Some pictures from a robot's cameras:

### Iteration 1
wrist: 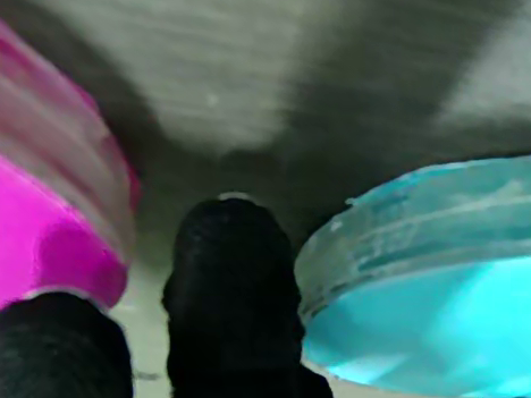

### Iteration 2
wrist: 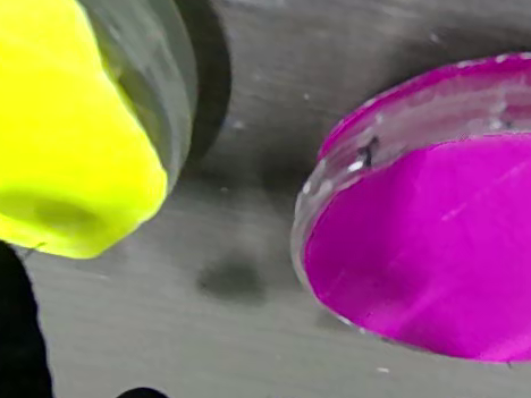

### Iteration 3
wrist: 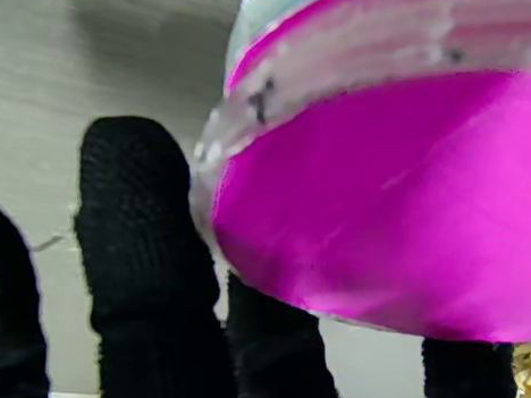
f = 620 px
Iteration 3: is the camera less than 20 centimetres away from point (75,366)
nope
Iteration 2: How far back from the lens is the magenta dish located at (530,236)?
11.0 centimetres
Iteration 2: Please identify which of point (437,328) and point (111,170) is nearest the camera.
point (111,170)
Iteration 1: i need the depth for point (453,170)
8.7 centimetres
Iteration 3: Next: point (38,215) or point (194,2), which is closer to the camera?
point (194,2)
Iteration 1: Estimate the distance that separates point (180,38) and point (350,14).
1.9 centimetres
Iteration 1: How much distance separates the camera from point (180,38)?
7.1 centimetres
